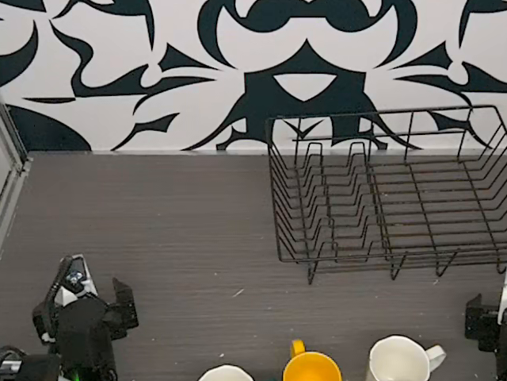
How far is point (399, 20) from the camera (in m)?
1.056
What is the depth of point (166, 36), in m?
1.078
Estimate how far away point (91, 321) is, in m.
0.732
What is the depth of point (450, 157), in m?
1.247
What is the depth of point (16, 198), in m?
1.213
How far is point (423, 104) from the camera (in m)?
1.182
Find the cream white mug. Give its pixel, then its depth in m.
(398, 367), 0.888 m
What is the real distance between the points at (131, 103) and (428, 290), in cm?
66.9
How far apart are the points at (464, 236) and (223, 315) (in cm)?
45.7
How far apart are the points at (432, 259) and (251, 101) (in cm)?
45.9
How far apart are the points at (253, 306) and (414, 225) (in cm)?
32.9
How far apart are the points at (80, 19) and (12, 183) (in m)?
0.412
